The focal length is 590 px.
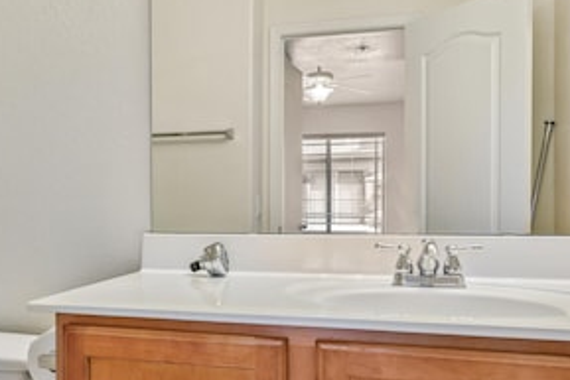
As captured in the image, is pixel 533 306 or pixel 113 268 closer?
pixel 533 306

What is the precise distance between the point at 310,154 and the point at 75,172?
0.69 meters

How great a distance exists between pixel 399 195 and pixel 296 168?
26cm

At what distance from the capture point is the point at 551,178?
4.89 feet

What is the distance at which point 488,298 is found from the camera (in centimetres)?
130

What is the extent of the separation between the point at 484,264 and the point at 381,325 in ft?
1.98

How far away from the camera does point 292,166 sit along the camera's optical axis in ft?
5.14

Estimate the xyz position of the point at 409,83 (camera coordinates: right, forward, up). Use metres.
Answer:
(0.30, 1.54, 0.26)

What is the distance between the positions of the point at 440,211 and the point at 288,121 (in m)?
0.44

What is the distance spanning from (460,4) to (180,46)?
72cm

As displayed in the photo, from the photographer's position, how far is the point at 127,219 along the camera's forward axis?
165 centimetres

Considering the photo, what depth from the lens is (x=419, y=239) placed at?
1.52 meters

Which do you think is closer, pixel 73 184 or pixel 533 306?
pixel 533 306

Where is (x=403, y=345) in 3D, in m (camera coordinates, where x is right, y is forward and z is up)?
(0.18, 0.97, -0.25)

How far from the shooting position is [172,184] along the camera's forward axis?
163 centimetres

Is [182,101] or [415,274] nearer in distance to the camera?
[415,274]

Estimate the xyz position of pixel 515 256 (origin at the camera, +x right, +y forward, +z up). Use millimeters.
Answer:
(531, 1476, -160)

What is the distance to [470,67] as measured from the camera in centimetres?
153

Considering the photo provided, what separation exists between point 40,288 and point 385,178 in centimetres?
104

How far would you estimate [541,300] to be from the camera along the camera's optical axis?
1256 millimetres

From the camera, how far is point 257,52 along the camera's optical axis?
1606 mm
